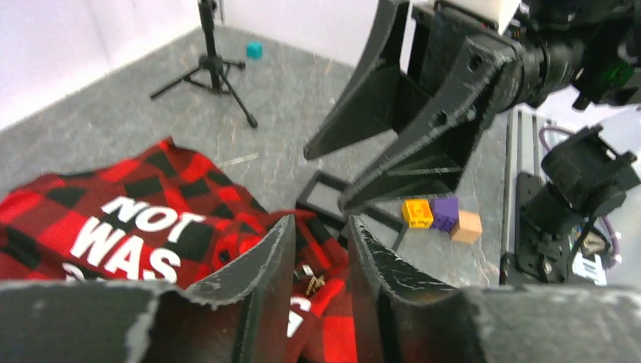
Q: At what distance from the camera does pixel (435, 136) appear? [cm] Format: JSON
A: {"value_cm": 18.4}
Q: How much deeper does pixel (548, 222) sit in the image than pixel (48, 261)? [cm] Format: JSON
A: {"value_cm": 13.6}
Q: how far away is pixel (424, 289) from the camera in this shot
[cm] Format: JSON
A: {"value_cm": 7.0}
